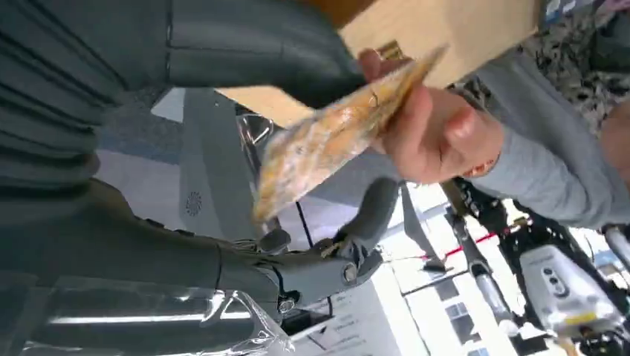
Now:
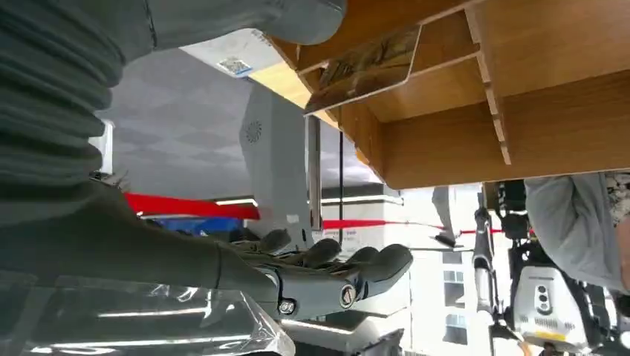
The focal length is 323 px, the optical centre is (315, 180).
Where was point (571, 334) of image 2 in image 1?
[599, 308]
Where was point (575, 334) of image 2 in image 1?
[602, 306]
